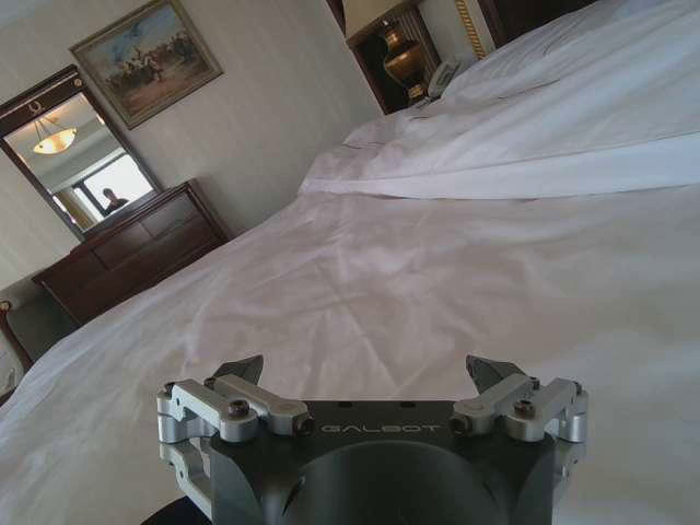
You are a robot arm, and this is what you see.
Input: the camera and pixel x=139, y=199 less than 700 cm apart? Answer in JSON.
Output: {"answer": true}
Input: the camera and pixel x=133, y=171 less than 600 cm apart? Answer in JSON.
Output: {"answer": true}
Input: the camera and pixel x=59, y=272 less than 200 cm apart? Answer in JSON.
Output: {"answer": false}
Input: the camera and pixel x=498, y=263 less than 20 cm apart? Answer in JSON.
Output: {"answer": false}
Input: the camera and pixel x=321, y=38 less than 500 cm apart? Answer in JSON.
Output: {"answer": true}
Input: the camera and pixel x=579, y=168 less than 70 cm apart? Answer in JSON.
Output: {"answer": true}
